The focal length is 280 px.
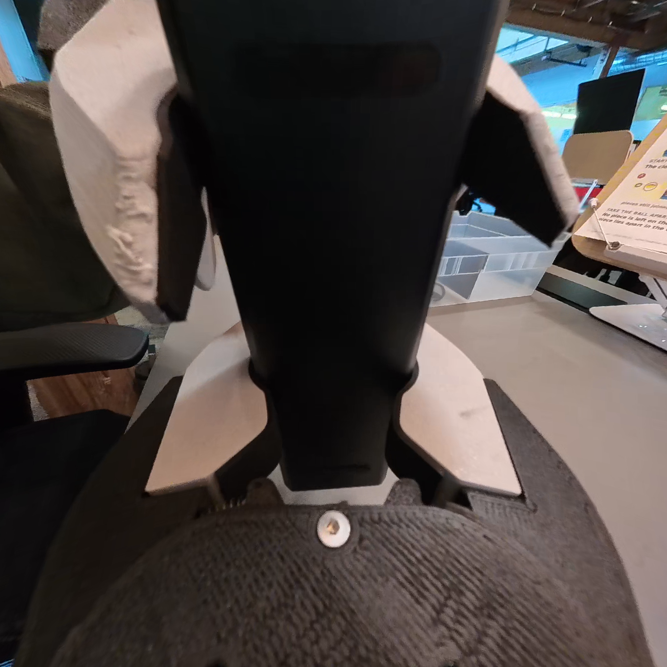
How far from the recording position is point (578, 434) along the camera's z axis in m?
0.225

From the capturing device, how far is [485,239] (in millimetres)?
364

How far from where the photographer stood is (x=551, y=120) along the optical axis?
4.858 metres

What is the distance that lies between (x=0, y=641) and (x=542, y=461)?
263 millimetres

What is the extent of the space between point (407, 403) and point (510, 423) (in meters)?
0.027

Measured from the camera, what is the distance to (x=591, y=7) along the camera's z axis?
461.7 cm

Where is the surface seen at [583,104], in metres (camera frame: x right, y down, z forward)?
(1.318, -1.210, 1.476)

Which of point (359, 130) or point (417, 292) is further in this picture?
point (417, 292)

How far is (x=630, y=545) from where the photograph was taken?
0.519ft

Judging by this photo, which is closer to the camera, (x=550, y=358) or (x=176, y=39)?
(x=176, y=39)

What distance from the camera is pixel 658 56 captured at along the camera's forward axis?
477.5 centimetres

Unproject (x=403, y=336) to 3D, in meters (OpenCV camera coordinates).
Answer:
(0.019, 0.001, 0.076)

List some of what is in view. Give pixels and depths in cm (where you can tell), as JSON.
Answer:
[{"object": "stand", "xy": [588, 240], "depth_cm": 37.0}, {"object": "clear bin", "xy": [498, 252]}]

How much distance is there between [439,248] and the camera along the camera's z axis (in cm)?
6.4

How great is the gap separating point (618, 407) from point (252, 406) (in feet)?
1.097

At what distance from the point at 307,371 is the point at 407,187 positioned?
52 mm

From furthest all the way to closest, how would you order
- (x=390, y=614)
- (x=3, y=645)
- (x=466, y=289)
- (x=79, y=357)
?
1. (x=466, y=289)
2. (x=79, y=357)
3. (x=3, y=645)
4. (x=390, y=614)

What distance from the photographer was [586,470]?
0.646 ft
